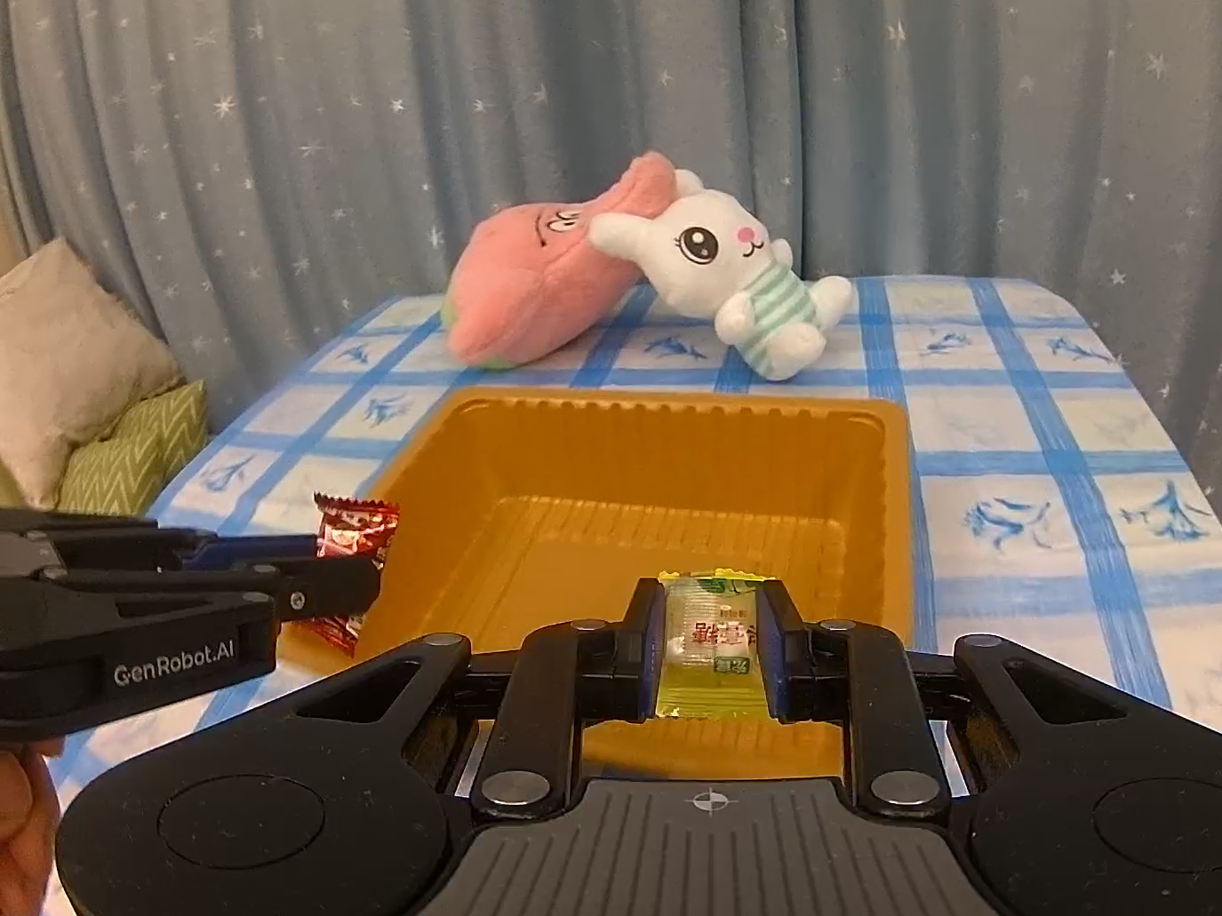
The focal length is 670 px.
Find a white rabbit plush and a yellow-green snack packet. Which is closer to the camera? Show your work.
White rabbit plush: pixel (747, 274), depth: about 46.6 cm
Yellow-green snack packet: pixel (711, 639), depth: about 12.6 cm
Comparison: 12.6 < 46.6
Closer: yellow-green snack packet
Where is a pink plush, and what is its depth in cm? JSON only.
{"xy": [534, 285], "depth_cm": 49.5}
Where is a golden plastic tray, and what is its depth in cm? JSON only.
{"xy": [879, 498], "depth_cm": 29.2}
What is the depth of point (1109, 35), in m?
0.518
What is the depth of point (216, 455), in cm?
48.3
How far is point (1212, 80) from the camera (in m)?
0.483
